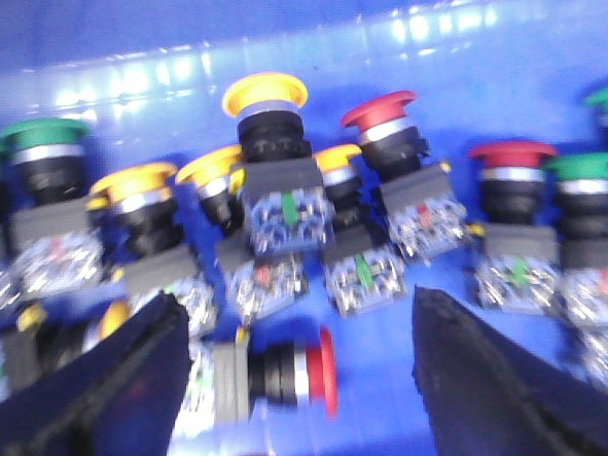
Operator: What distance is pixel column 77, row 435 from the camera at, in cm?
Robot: About 6.8 cm.
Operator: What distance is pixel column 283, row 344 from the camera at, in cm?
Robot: About 23.1 cm.
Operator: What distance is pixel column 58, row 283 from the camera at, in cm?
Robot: About 22.0 cm.
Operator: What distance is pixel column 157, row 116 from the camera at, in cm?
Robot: About 25.6 cm.
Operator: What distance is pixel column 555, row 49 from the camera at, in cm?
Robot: About 26.6 cm.
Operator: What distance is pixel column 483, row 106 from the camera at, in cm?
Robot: About 26.2 cm.
